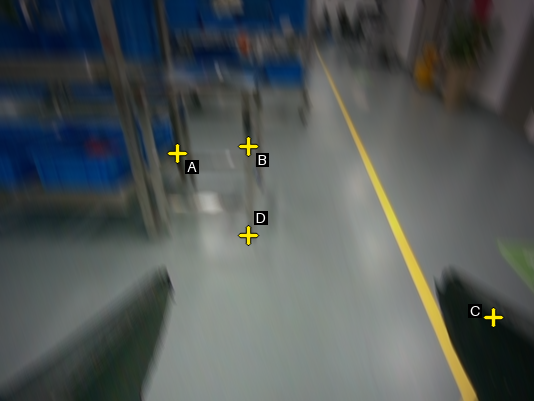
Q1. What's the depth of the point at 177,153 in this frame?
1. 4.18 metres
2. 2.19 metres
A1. 2

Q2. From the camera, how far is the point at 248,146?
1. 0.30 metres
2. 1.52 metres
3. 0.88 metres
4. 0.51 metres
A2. 2

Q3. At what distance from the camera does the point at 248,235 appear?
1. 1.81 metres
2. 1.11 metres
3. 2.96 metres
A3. 1

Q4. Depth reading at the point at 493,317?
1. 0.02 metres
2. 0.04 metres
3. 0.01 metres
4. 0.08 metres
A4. 4

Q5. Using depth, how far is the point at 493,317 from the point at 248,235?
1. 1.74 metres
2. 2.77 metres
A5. 1

